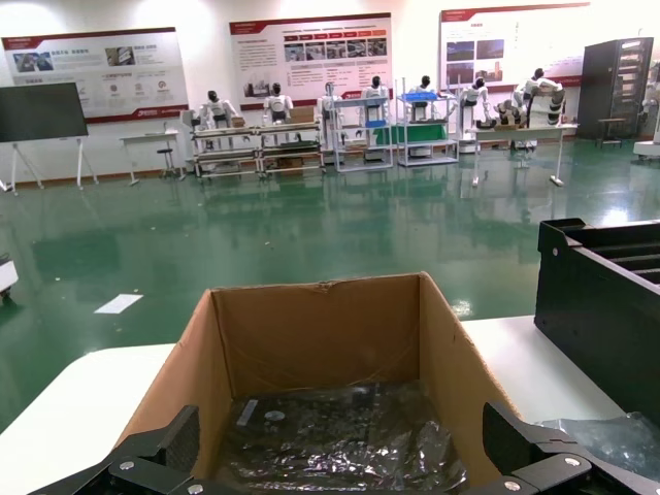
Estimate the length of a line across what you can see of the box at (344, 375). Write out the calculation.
Real size ≈ 25.1 cm
Endpoints: (160, 371), (496, 380)
Size in the image = √((496 − 160)² + (380 − 371)²) = 336 px
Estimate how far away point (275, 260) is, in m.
3.313
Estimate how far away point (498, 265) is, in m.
2.901
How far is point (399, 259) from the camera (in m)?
3.151
